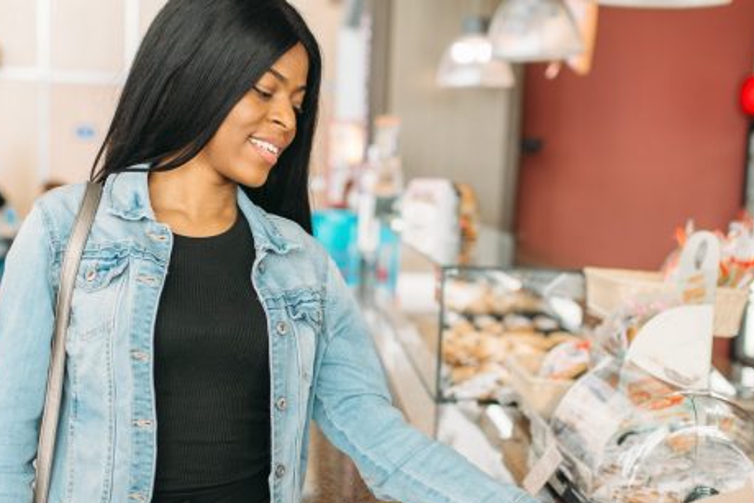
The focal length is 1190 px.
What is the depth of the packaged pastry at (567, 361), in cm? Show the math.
Endpoints: (541, 362), (592, 361)
Actual span ≈ 10.9 cm
Span in the image = √((592 - 541)² + (362 - 361)²) = 51 px
Distance = focal length · actual span / span in the image = 1190 · 10.9 / 51 = 254.3 cm
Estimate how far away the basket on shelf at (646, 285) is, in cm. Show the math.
Endpoints: (585, 288), (743, 314)
Actual span ≈ 34.5 cm
Span in the image = √((743 - 585)² + (314 - 288)²) = 160 px
Distance = focal length · actual span / span in the image = 1190 · 34.5 / 160 = 256.6 cm
